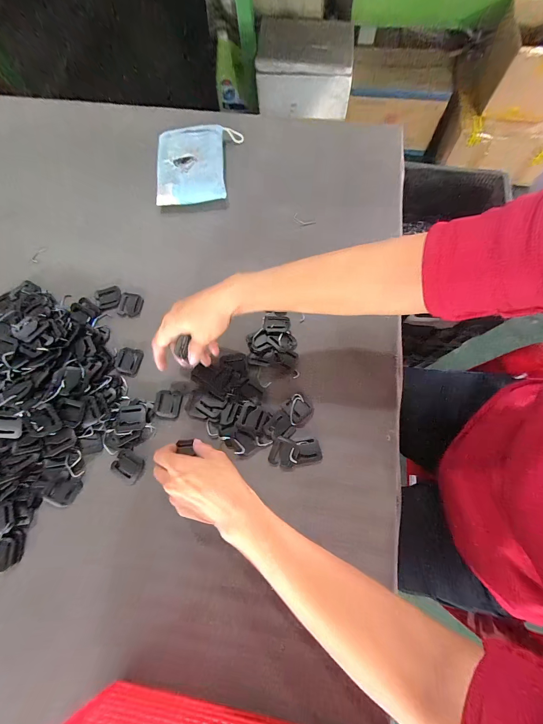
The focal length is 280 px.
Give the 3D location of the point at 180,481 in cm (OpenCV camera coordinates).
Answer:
(-9.1, 12.5, 27.7)

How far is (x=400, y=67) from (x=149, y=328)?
6.758ft

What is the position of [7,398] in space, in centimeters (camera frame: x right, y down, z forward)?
(-32.7, 5.0, 36.0)

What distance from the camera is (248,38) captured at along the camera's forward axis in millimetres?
1217

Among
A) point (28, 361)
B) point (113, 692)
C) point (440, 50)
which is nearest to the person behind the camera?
point (113, 692)

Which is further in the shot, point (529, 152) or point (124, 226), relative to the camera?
point (529, 152)

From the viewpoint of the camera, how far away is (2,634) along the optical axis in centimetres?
31.1

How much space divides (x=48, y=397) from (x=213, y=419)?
0.684 ft

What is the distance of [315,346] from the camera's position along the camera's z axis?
40.8 centimetres

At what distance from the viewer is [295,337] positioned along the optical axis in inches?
16.26

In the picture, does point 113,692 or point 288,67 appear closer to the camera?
point 113,692

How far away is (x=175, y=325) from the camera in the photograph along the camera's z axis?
33.2 cm

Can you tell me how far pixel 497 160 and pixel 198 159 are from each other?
63.43 inches

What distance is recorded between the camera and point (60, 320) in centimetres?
43.0

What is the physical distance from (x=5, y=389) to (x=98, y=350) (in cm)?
11.5

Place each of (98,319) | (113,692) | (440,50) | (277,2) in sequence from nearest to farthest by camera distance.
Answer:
(113,692) < (98,319) < (277,2) < (440,50)

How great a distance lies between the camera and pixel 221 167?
0.52 metres

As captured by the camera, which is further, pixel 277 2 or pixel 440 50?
pixel 440 50

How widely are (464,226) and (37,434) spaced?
20.70 inches

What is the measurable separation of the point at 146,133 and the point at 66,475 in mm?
662

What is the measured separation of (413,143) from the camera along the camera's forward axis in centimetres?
145.4

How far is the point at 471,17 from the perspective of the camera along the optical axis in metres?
1.43

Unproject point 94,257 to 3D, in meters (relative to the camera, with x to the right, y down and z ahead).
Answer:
(-0.280, -0.160, 0.473)
